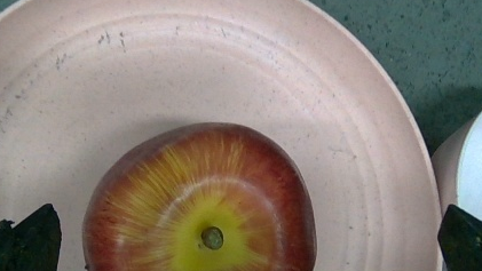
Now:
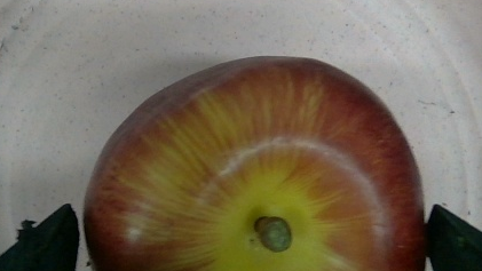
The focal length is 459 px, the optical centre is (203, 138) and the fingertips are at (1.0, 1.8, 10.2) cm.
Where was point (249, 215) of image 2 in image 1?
[197, 226]
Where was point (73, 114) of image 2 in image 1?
[62, 163]
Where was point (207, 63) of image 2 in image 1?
[167, 123]
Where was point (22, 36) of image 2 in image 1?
[23, 103]
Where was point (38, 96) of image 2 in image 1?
[35, 149]
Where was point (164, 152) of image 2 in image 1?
[142, 185]
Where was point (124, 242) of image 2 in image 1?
[115, 244]
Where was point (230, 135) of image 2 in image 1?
[184, 174]
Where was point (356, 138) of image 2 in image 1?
[263, 176]
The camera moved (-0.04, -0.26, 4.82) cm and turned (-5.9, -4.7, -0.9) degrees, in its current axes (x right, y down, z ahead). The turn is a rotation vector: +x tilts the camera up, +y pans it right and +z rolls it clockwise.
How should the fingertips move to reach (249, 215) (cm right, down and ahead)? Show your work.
Match in image 1: (197, 226)
Lens distortion: small
Without the rotation = (197, 226) rotated by (5.9, 4.7, 0.9) degrees = (234, 178)
Shift in y = 178 - 215 = -37 px
Pixels from centre = 178 - 138 = 40 px
Depth = (focal length × move down - pixels from centre × move ahead) / shift = (459 × (-0.26) - 40 × 4.82) / (-37) = (-119.34 - 192.8) / (-37) = -312.14 / (-37) = 8.4 cm
Right of the camera = (x - centre x) × depth / focal length = (249 - 203) × 8.4 / 459 = 0.8 cm
Down from the camera = (y - centre y) × depth / focal length = (215 - 138) × 8.4 / 459 = 1.4 cm
From the fingertips = (right, down, depth) - fingertips = (0.8, 1.4, 8.4) - (1.0, 1.8, 10.2) = (-0.2, -0.4, -1.8) cm
Between the fingers? maybe
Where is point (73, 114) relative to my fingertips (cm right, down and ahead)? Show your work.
Match in image 1: (62, 163)
Lens distortion: small
Without the rotation = (62, 163) rotated by (5.9, 4.7, 0.9) degrees = (102, 114)
Shift in x = 102 - 73 = 29 px
Pixels from centre = 102 - 203 = -101 px
Depth = (focal length × move right - pixels from centre × move ahead) / shift = (459 × (-0.04) - (-101) × 4.82) / 29 = (-18.36 - (-486.82)) / 29 = 468.46 / 29 = 16.2 cm
Right of the camera = (x - centre x) × depth / focal length = (73 - 203) × 16.2 / 459 = -4.6 cm
Down from the camera = (y - centre y) × depth / focal length = (114 - 138) × 16.2 / 459 = -0.8 cm
From the fingertips = (right, down, depth) - fingertips = (-4.6, -0.8, 16.2) - (1.0, 1.8, 10.2) = (-5.6, -2.6, 6.0) cm
Between the fingers? no
